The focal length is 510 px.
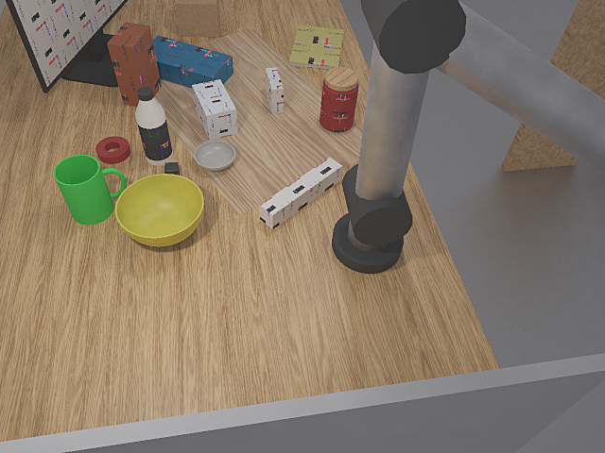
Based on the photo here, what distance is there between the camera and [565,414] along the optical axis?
174.5cm

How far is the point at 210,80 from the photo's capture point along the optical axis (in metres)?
1.252

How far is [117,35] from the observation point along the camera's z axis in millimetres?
1139

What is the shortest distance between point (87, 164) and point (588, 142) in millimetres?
848

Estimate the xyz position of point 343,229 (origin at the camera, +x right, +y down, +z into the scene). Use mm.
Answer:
(79, 6, 975)

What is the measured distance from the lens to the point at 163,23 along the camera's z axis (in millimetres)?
1494

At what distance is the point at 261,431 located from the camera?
559mm

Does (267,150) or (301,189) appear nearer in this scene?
(301,189)

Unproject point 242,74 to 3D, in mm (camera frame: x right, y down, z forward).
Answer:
(-158, -403, 1346)

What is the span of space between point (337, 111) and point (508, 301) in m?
1.269

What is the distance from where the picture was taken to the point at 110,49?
1.128 metres

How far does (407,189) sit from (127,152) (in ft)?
2.024

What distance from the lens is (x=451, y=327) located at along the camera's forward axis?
2.918ft

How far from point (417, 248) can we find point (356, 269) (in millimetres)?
138

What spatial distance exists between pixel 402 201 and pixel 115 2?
0.991 meters

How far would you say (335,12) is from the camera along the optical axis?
1575mm

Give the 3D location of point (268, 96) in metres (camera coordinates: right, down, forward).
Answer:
(-0.082, -0.319, 1.254)

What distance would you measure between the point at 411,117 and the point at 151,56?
75.6cm

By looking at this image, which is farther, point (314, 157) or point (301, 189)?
point (314, 157)

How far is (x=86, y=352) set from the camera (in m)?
0.830
